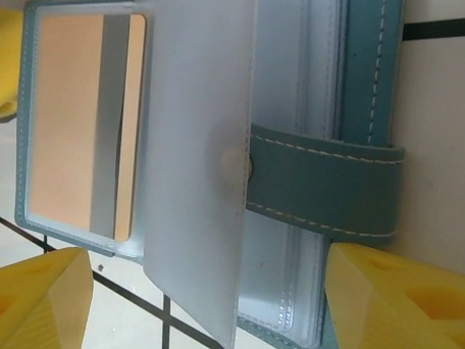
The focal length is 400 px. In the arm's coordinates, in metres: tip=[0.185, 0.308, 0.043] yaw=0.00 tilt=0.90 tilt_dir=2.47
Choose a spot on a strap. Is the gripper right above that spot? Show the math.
Strap: at (322, 164)
Where the gripper would land: (240, 255)
Offset right in the image ≈ 0.019 m
Offset up in the image ≈ 0.023 m
Image right, in the arm's axes = (cos(yaw), sin(yaw)) = (cos(0.00), sin(0.00)) = (1.000, 0.000)
Image up, in the arm's axes = (-sin(yaw), cos(yaw)) = (0.000, 1.000)
Move = offset right × image right + offset up × image up = 0.019 × (1.000, 0.000) + 0.023 × (0.000, 1.000) = (0.019, 0.023) m
New position = tip + move = (0.185, 0.308) + (0.019, 0.023) = (0.204, 0.331) m
Distance to move = √(0.019² + 0.023²) = 0.030 m
Lined up (within 0.02 m)? 0.030 ≥ 0.02, so no
